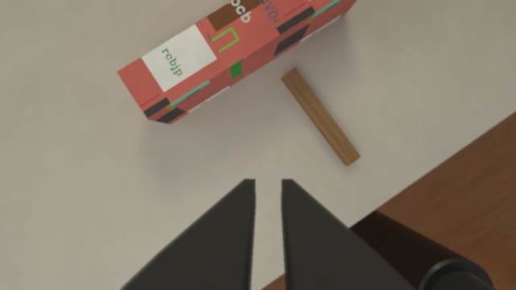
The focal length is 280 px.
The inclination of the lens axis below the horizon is 87°.
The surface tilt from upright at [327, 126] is 90°.
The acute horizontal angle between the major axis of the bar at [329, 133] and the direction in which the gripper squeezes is 53°.
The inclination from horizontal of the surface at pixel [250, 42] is 0°.
